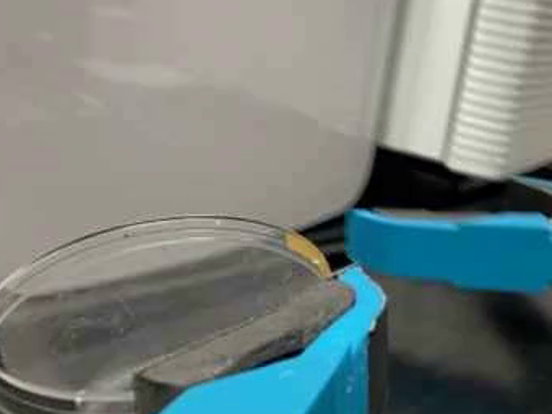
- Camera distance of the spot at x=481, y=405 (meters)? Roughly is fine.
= 0.28
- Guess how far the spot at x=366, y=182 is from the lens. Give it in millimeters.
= 508
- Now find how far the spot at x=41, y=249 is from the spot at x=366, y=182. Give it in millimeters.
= 260
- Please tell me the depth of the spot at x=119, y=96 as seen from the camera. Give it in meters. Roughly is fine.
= 0.30
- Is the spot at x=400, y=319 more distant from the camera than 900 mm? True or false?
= False.
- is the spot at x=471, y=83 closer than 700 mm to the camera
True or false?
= True.
